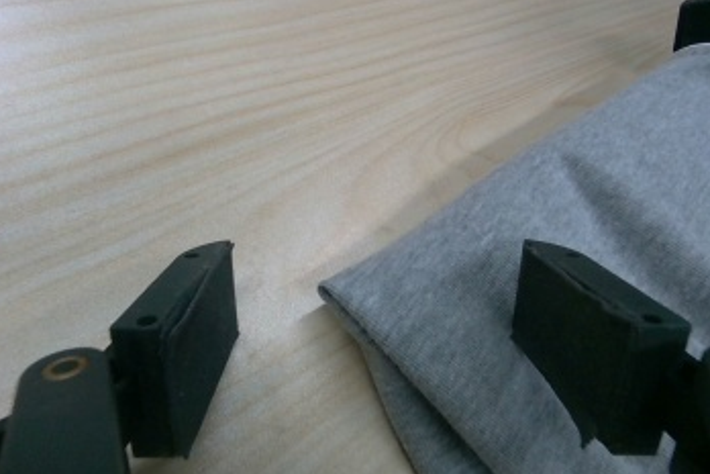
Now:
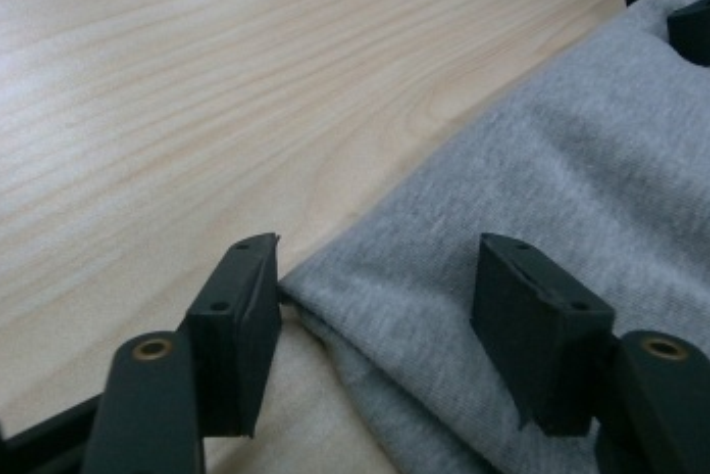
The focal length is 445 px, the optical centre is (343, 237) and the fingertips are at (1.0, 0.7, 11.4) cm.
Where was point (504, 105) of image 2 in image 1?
[546, 149]
